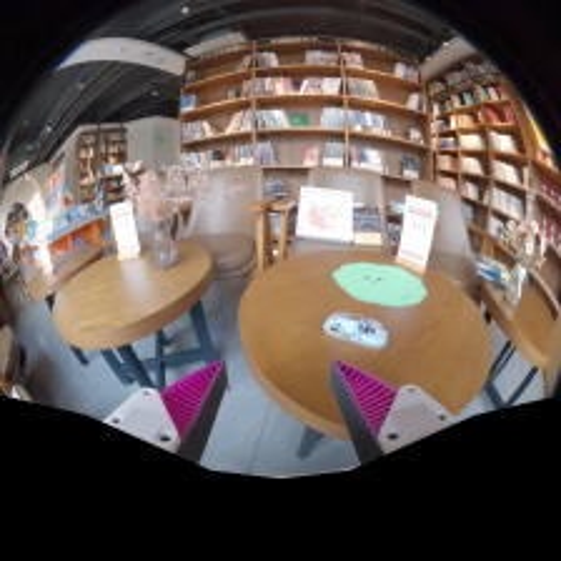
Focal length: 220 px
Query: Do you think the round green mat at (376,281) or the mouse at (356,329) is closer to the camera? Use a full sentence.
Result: Measured from the camera, the closer of the round green mat at (376,281) and the mouse at (356,329) is the mouse.
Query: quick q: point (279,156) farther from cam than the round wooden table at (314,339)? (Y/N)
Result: Y
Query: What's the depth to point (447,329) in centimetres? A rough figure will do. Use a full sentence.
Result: The depth at point (447,329) is 35 centimetres.
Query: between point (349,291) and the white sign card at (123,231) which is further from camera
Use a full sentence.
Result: In this photo, of point (349,291) and the white sign card at (123,231), the more distant one is the white sign card at (123,231).
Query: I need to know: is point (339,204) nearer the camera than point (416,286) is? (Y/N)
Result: N
